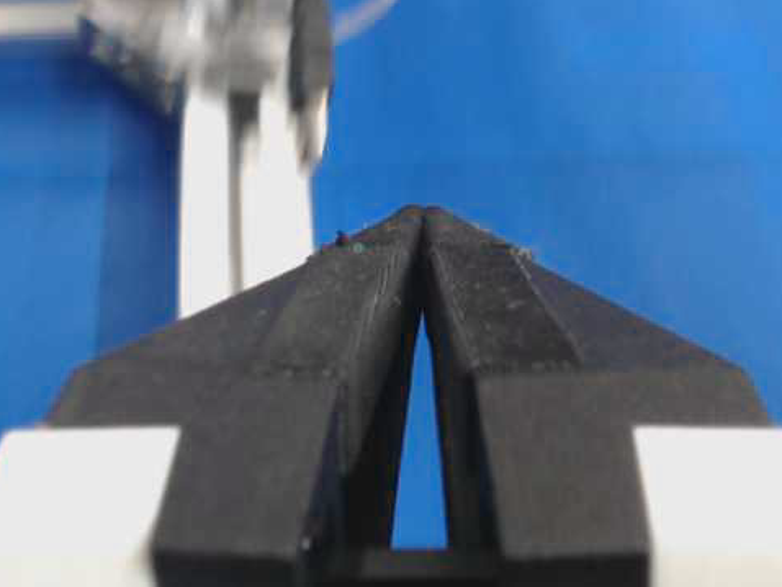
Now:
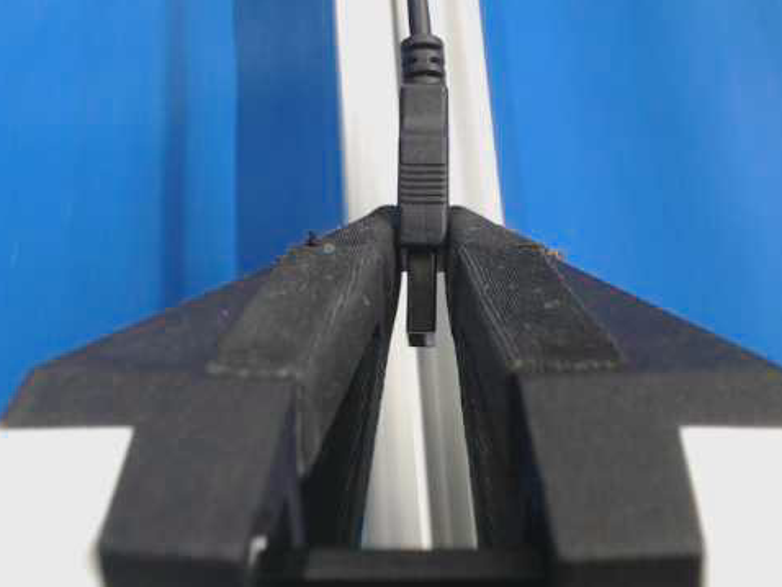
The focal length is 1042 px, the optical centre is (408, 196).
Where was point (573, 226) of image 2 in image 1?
out of view
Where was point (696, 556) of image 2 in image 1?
on the gripper
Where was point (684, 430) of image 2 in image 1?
on the gripper
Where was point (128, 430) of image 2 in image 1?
on the gripper
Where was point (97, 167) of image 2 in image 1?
out of view
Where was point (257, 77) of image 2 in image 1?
hidden
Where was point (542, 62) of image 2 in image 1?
[413, 468]
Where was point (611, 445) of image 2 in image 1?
on the gripper
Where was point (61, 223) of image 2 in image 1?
out of view
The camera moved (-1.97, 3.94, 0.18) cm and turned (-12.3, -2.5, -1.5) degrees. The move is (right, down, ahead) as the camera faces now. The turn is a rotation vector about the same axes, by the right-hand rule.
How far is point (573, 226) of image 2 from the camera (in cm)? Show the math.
Match in image 1: out of view, so can't triangulate
Depth ~ 21.3 cm
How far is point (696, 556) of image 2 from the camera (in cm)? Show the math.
Match in image 1: it moves with the camera, so can't triangulate
Depth ~ 6.1 cm
